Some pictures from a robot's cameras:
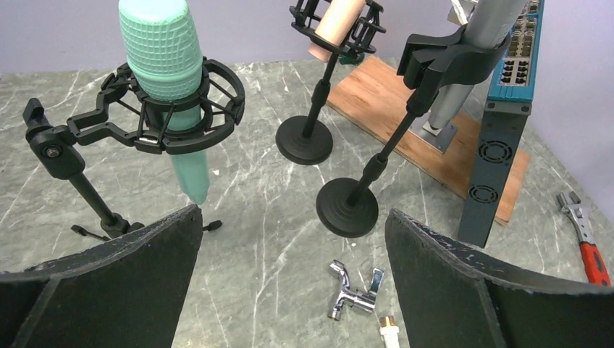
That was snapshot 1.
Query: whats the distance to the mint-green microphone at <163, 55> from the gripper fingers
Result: Around 0.12 m to the mint-green microphone at <163, 55>.
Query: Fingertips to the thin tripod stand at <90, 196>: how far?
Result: The thin tripod stand at <90, 196> is 0.19 m away.
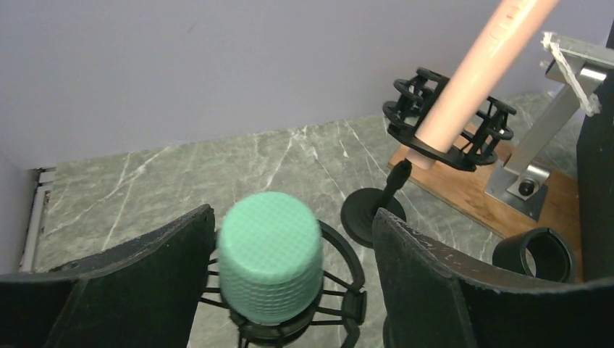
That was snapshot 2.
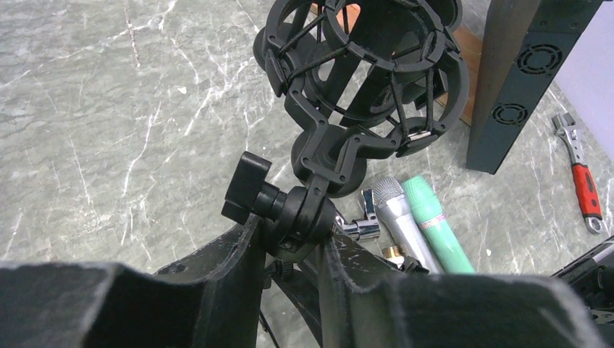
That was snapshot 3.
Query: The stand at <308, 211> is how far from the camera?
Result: Somewhere near 0.12 m.
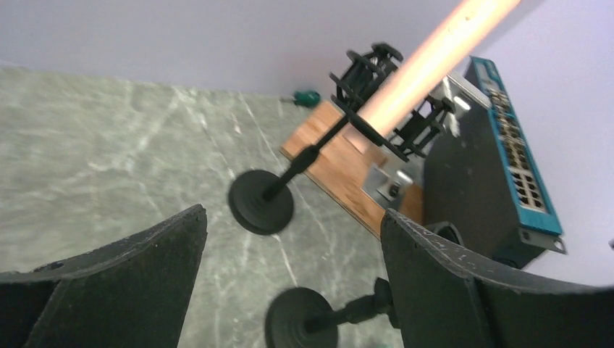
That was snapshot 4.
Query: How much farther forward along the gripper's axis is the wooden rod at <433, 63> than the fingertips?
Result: Estimated 0.14 m.
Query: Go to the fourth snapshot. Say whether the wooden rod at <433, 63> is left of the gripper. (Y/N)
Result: N
